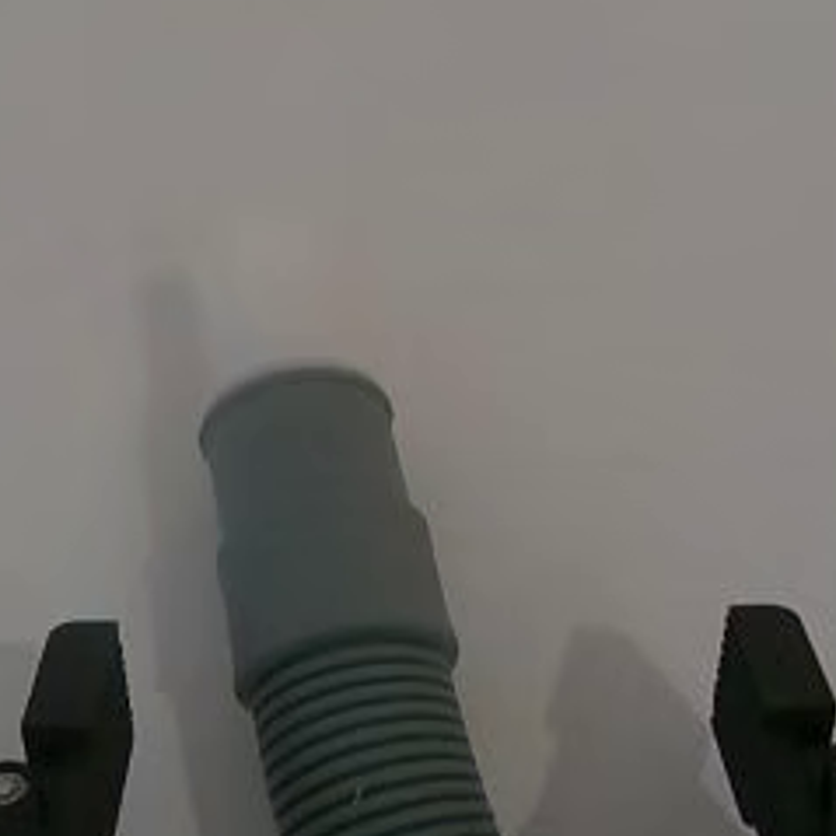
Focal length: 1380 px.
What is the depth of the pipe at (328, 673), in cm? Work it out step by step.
True span ~ 2.7 cm
Endpoints: (238, 698), (454, 639)
Span in pixels = sqrt((454 - 238)**2 + (698 - 639)**2) = 224 px
Depth = focal length * true span / span in pixels = 1380 * 2.7 / 224 = 16.6 cm
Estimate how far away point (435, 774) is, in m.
0.155
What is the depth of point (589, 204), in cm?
21.9
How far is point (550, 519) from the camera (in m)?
0.195
